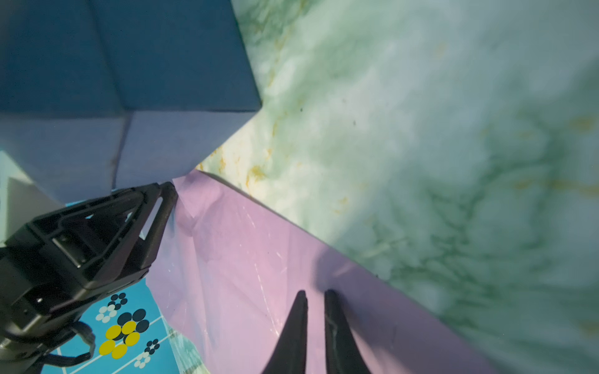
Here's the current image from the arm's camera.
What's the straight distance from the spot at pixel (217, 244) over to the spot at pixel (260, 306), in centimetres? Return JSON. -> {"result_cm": 5.7}
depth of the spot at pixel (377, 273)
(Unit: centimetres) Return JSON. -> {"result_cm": 7.6}
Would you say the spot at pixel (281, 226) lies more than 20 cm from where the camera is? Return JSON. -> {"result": false}
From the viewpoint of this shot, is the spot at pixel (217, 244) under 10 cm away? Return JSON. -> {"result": false}
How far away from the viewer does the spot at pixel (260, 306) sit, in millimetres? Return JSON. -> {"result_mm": 142}
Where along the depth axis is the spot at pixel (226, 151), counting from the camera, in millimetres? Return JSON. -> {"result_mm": 130}
